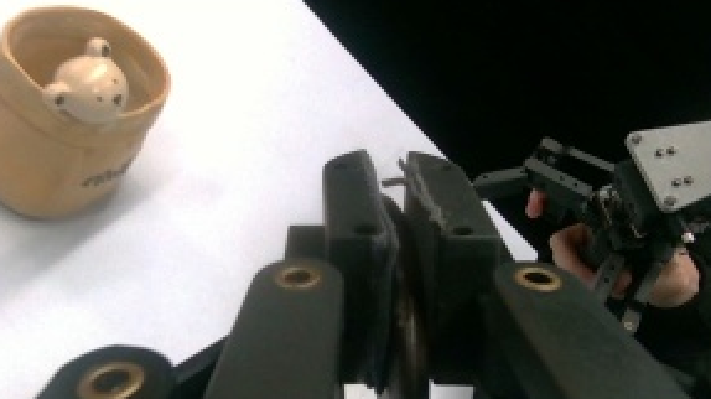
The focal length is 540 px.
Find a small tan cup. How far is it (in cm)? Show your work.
Pixel: (48, 159)
Edge pixels: (9, 204), (110, 19)
Size in pixels = √((110 − 9)² + (204 − 19)²) = 211 px
Actual size ≈ 10.4 cm
Distance = focal length × actual size ÷ size in pixels = 540 × 10.4 ÷ 211 = 26.6 cm
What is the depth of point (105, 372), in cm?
6.3
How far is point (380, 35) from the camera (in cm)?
116.7
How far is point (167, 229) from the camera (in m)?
0.323
